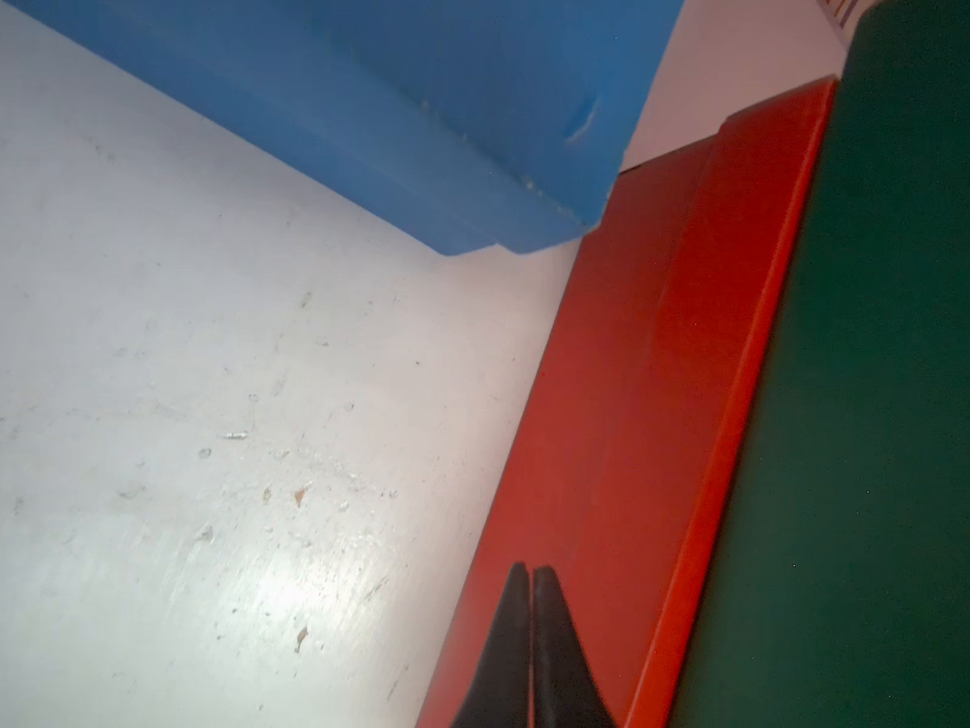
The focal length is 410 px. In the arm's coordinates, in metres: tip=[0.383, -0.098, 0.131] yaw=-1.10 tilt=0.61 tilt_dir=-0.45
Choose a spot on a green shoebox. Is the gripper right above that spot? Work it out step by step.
Green shoebox: pixel (950, 378)
Going straight down, the gripper lands at: (408, 446)
Gap right in the picture ≈ 0.076 m
Gap up in the picture ≈ 0.046 m
Picture right, in the arm's axes = (cos(yaw), sin(yaw)) = (cos(-1.10), sin(-1.10)) = (0.454, -0.891)
Picture up, in the arm's axes = (-sin(yaw), cos(yaw)) = (0.891, 0.454)
Move = gap right · picture right + gap up · picture up = 0.076 · (0.454, -0.891) + 0.046 · (0.891, 0.454) = (0.075, -0.047) m
Goal = tip + move = (0.383, -0.098) + (0.075, -0.047) = (0.458, -0.145) m
Length of the move = √(0.075² + (-0.047)²) = 0.089 m
Lined up (within 0.02 m)? 0.089 ≥ 0.02, so no
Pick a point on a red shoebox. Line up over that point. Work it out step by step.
Red shoebox: pixel (648, 378)
Going straight down, the gripper lands at: (408, 446)
Gap right in the picture ≈ 0.067 m
Gap up in the picture ≈ 0.037 m
Picture right, in the arm's axes = (cos(yaw), sin(yaw)) = (cos(-1.10), sin(-1.10)) = (0.454, -0.891)
Picture up, in the arm's axes = (-sin(yaw), cos(yaw)) = (0.891, 0.454)
Move = gap right · picture right + gap up · picture up = 0.067 · (0.454, -0.891) + 0.037 · (0.891, 0.454) = (0.063, -0.043) m
Goal = tip + move = (0.383, -0.098) + (0.063, -0.043) = (0.446, -0.141) m
Length of the move = √(0.063² + (-0.043)²) = 0.076 m
Lined up to begin with (within 0.02 m)? 0.076 ≥ 0.02, so no
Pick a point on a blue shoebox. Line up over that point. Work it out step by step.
Blue shoebox: pixel (447, 125)
Going straight down, the gripper lands at: (408, 446)
Gap right in the picture ≈ -0.016 m, ignoring height (the point only appears right of the landing spot because of the viewpoint)
Gap up in the picture ≈ 0.092 m
Picture right, in the arm's axes = (cos(yaw), sin(yaw)) = (cos(-1.10), sin(-1.10)) = (0.454, -0.891)
Picture up, in the arm's axes = (-sin(yaw), cos(yaw)) = (0.891, 0.454)
Move = gap right · picture right + gap up · picture up = -0.016 · (0.454, -0.891) + 0.092 · (0.891, 0.454) = (0.075, 0.056) m
Goal = tip + move = (0.383, -0.098) + (0.075, 0.056) = (0.458, -0.042) m
Length of the move = √(0.075² + 0.056²) = 0.094 m
Lined up to begin with (within 0.02 m)? 0.094 ≥ 0.02, so no
